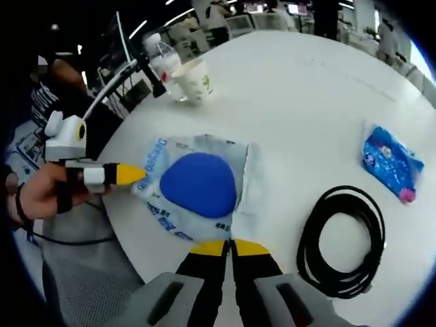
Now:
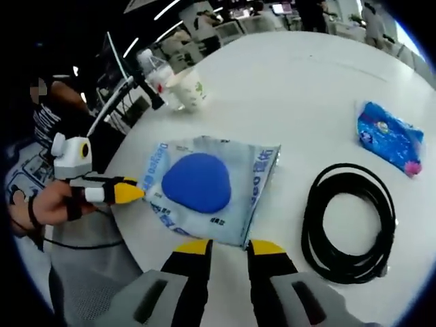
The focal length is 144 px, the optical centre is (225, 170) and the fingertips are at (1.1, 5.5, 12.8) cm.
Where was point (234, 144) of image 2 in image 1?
[240, 146]
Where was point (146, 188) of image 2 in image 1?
[143, 187]
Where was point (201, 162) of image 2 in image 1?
[204, 163]
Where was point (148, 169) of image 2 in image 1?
[145, 166]
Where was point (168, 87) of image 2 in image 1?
[173, 77]
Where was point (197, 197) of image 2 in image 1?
[200, 200]
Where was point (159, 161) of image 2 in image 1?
[157, 158]
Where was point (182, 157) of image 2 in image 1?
[182, 155]
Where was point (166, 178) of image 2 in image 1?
[165, 177]
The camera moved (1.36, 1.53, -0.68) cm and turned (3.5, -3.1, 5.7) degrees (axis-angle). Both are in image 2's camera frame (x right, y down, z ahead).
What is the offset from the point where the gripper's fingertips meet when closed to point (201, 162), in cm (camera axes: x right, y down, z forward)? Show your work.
In image 1: (204, 163)
Lens distortion: small
Corrected for the turn = (204, 163) rotated by (-3.5, 3.1, -5.7) degrees = (212, 174)
Parallax in y = 174 - 162 = 12 px
Pixels from centre = 174 - 170 = 4 px
Depth = (focal length × move down - pixels from centre × move ahead) / parallax = (144 × 1.53 - 4 × (-0.68)) / 12 = (220.32 - (-2.72)) / 12 = 223.04 / 12 = 18.6 cm
Right of the camera = (x - centre x) × depth / focal length = (201 - 225) × 18.6 / 144 = -3.1 cm
Down from the camera = (y - centre y) × depth / focal length = (162 - 170) × 18.6 / 144 = -1.0 cm
Offset = (right, down, depth) - fingertips = (-3.1, -1.0, 18.6) - (1.1, 5.5, 12.8) = (-4.2, -6.5, 5.8) cm
Would closing now pinch that exact spot? no
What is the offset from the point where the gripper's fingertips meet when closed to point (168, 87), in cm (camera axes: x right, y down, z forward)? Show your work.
In image 1: (173, 77)
Lens distortion: too large to triangulate
Depth ≈ 22.4 cm
Right of the camera ≈ -10.7 cm
Down from the camera ≈ -15.6 cm
Offset = (right, down, depth) - fingertips = (-10.7, -15.6, 22.4) - (1.1, 5.5, 12.8) = (-11.8, -21.1, 9.6) cm
Would closing now pinch that exact spot? no
